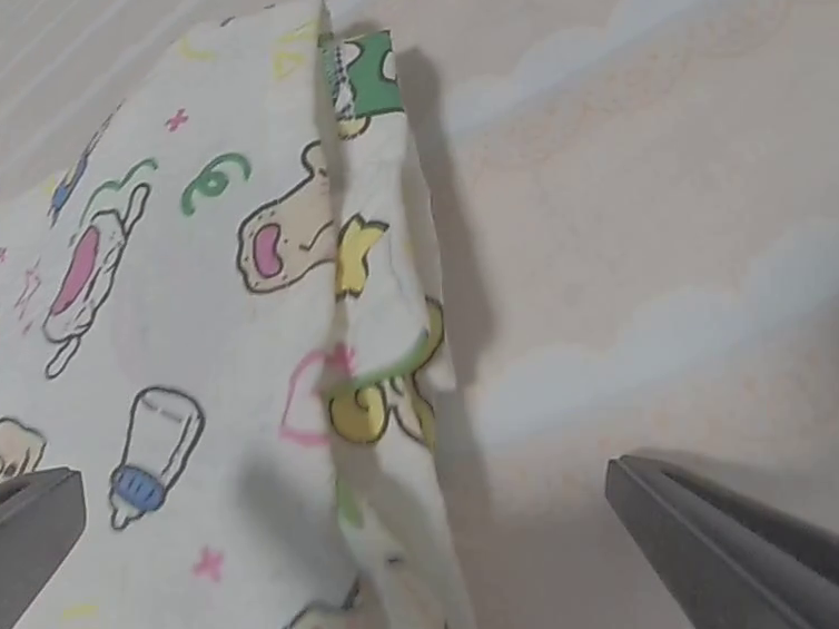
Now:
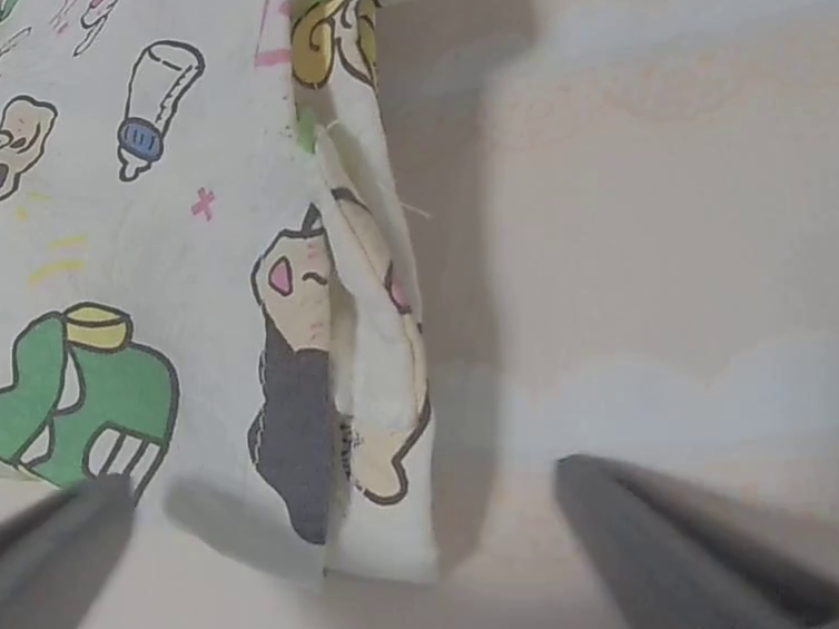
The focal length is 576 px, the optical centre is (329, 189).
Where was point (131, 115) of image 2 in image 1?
moved
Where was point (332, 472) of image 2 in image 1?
moved
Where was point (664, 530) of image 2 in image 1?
on the gripper
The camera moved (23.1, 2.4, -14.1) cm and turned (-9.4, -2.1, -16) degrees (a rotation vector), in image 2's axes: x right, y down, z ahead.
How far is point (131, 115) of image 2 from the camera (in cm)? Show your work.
Same point in image 1: it moved, so can't triangulate
Depth: about 15.1 cm
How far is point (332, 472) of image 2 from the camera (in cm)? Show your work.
Same point in image 1: it moved, so can't triangulate
Depth: about 9.2 cm
